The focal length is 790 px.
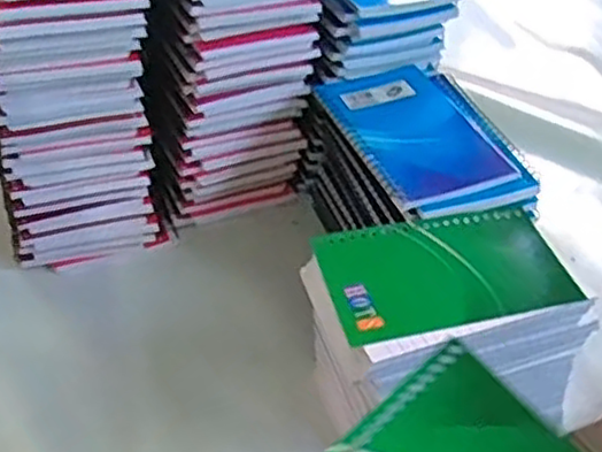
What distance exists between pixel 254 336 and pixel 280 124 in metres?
0.15

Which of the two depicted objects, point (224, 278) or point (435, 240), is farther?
point (224, 278)

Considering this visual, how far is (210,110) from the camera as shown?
529mm

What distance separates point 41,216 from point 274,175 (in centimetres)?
16.4

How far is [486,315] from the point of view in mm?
398

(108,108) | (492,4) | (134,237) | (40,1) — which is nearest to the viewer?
(40,1)

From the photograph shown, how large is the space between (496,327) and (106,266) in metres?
0.29

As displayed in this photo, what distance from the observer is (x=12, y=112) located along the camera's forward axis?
0.48 m

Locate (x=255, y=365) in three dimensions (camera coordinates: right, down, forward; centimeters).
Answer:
(-2.8, 8.7, 50.6)

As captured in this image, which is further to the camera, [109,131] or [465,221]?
[109,131]

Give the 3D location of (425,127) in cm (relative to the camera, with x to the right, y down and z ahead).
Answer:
(8.1, -6.4, 50.7)

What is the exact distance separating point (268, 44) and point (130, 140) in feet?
0.36

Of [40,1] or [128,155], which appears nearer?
[40,1]

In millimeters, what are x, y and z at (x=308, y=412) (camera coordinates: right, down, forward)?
(5, 110, 476)

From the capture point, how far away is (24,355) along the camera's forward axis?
19.85 inches

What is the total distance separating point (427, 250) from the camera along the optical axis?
434 mm

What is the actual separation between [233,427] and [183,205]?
179mm

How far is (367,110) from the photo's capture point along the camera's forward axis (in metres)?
0.52

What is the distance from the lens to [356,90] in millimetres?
535

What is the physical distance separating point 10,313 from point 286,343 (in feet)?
0.59

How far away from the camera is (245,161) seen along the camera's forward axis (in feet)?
1.86

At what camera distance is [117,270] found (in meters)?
0.56

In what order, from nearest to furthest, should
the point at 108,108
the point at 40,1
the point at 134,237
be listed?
the point at 40,1 → the point at 108,108 → the point at 134,237
